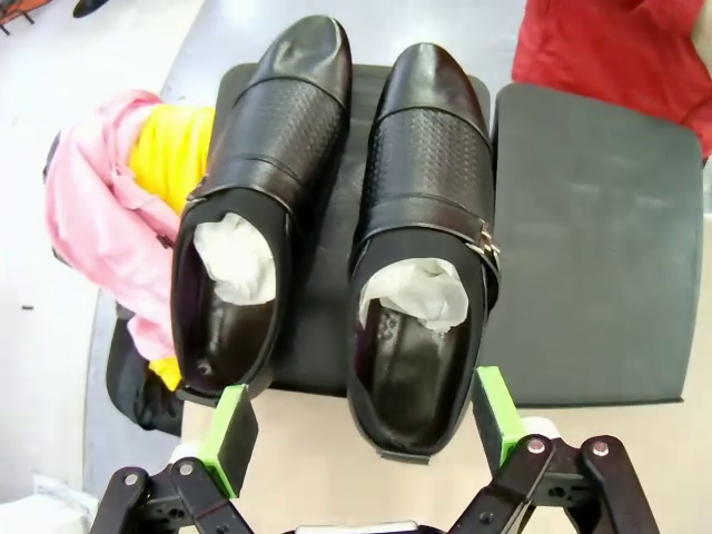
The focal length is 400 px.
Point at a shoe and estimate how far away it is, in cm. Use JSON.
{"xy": [428, 183], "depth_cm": 21.0}
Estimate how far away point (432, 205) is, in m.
0.20
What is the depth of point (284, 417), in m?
0.35
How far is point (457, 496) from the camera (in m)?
0.33
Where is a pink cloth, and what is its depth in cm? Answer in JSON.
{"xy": [105, 221], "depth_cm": 59.4}
